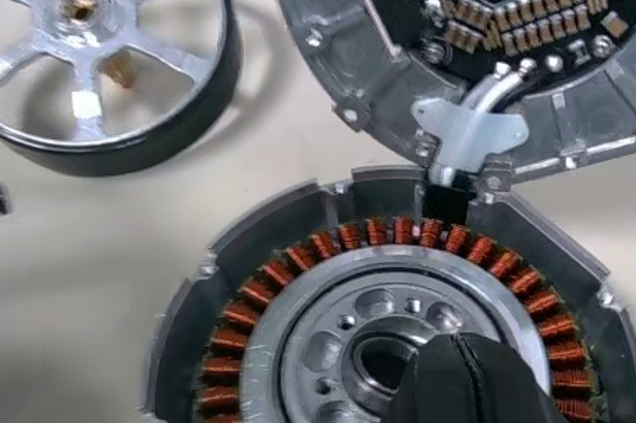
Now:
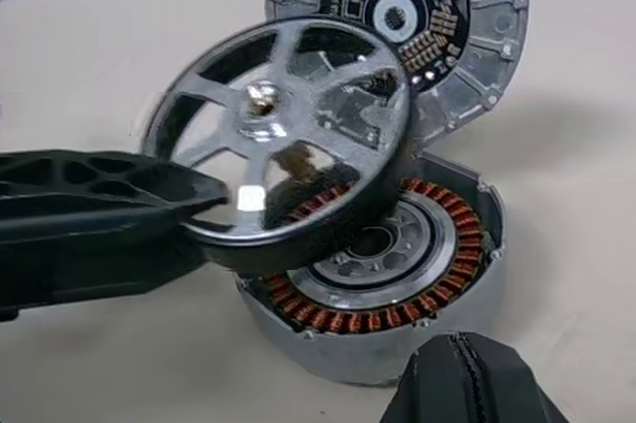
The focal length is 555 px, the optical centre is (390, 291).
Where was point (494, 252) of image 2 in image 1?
out of view
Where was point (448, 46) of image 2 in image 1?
[607, 16]
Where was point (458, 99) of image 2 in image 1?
[597, 119]
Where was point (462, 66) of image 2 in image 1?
[624, 61]
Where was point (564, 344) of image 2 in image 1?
out of view
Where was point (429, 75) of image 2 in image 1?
[553, 63]
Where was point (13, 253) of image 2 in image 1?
out of view
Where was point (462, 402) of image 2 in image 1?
on the gripper
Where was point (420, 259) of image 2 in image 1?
out of view
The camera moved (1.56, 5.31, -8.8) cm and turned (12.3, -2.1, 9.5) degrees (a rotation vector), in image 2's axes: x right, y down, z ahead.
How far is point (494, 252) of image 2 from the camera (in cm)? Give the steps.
Same point in image 1: out of view, so can't triangulate
Depth by eye ≈ 17.1 cm
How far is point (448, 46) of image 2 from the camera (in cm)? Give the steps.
Same point in image 1: (607, 16)
Lens distortion: small
With the camera's turn undone = (607, 16) rotated by (-12.3, 2.1, -9.5) degrees = (576, 119)
Disparity in x = 576 - 448 = 128 px
Pixels from centre = 576 - 390 = 186 px
Depth = (focal length × move right - pixels from centre × move ahead) / disparity = (555 × 1.56 - 186 × (-8.8)) / 128 = (865.8 - (-1636.8)) / 128 = 2502.6 / 128 = 19.6 cm
